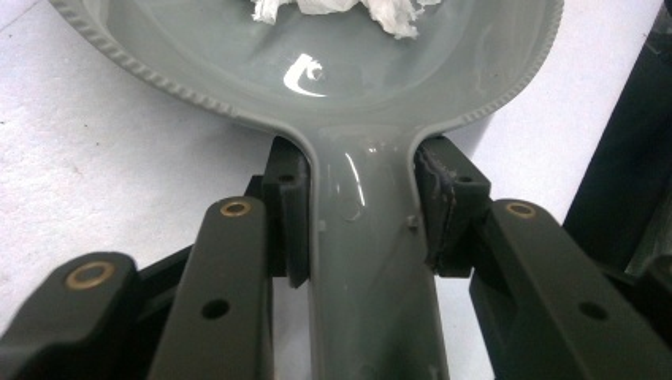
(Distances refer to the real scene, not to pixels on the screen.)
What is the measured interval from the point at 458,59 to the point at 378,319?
0.100m

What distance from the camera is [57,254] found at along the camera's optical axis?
0.096 m

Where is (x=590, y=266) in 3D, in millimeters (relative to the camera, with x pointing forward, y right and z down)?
(62, 46, 14)

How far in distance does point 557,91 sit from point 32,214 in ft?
0.662

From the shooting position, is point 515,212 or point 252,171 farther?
point 252,171

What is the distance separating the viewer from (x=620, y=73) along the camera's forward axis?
16.8 centimetres

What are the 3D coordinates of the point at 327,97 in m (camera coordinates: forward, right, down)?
(0.118, -0.003, -0.032)

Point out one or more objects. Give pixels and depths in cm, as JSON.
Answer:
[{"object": "bowl", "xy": [240, 54], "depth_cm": 11.2}]

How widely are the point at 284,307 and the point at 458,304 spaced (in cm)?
6.3

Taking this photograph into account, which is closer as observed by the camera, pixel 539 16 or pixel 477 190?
pixel 477 190

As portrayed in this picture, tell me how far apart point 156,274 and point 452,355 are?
10.3 cm

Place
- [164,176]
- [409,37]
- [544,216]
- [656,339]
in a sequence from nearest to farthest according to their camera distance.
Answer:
[656,339] < [544,216] < [164,176] < [409,37]

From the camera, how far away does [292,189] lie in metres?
0.080

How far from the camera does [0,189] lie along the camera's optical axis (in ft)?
0.314

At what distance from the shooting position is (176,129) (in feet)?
0.361

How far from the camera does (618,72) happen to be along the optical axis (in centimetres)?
16.8

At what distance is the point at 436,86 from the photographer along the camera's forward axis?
12.3 cm

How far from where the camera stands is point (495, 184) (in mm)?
138
